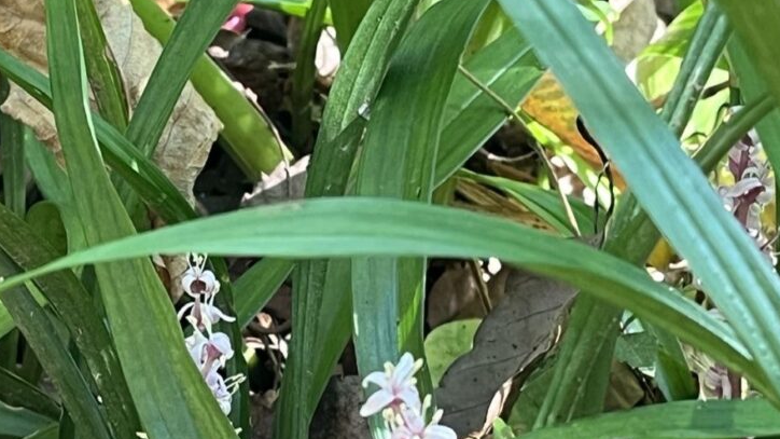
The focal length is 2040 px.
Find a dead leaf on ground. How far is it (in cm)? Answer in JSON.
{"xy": [502, 352], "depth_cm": 51.4}
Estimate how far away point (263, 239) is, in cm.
30.7
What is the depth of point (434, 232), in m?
0.31
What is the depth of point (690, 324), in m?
0.33
